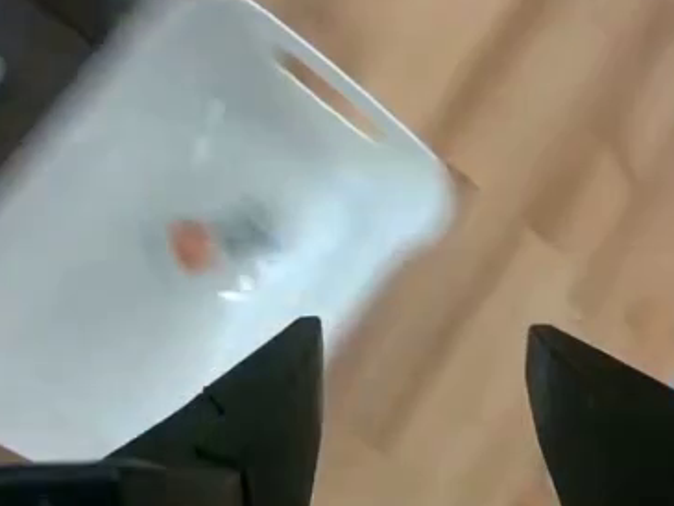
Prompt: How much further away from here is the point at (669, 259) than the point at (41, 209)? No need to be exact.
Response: 123 mm.

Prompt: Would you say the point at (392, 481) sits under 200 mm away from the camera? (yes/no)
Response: No.

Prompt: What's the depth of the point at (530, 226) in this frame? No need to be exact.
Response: 350 mm.

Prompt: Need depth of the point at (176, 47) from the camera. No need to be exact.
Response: 239 mm.

